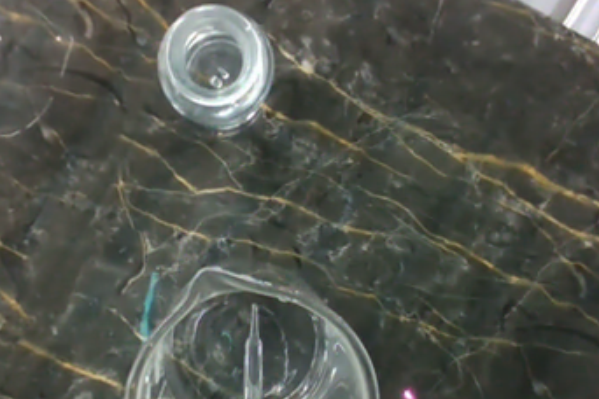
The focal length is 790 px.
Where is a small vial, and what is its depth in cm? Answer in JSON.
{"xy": [216, 51], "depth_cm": 35.5}
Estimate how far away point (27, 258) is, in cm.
36.5
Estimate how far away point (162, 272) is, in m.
0.368
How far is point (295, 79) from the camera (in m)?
0.362
